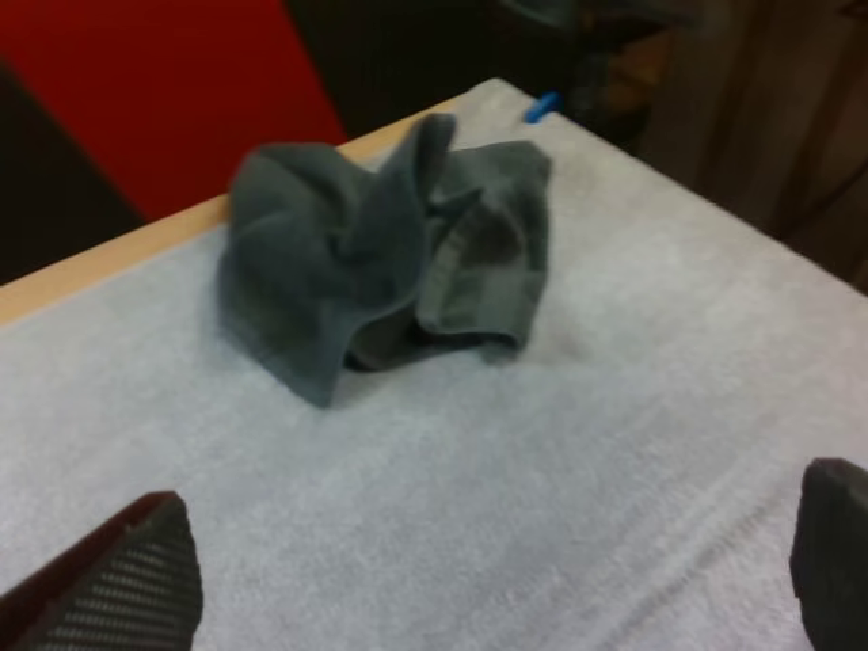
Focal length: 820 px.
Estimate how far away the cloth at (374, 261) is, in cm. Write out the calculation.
True span ≈ 25.3 cm
Edge pixels: (219, 290), (547, 229)
Span in pixels = √((547 − 219)² + (290 − 229)²) = 334 px
Depth = focal length × true span / span in pixels = 820 × 25.3 / 334 = 62.1 cm
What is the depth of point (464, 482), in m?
0.49
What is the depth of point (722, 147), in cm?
150.6
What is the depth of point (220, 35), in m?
0.89
